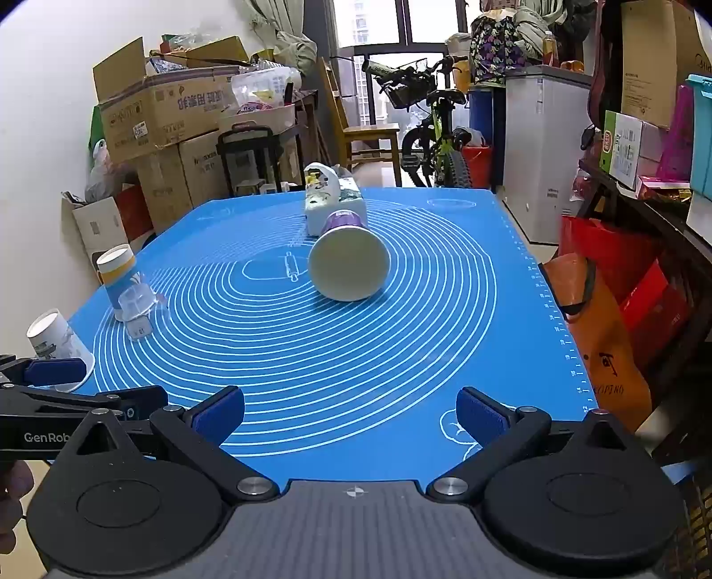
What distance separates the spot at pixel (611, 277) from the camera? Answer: About 796 mm.
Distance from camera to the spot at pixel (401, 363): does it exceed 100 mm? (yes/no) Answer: Yes.
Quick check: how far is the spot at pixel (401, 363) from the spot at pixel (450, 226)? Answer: About 300 mm.
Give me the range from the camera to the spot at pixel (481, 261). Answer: About 399 mm.
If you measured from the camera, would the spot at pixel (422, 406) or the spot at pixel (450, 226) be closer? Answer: The spot at pixel (422, 406).
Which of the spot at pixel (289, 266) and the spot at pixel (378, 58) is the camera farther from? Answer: The spot at pixel (378, 58).
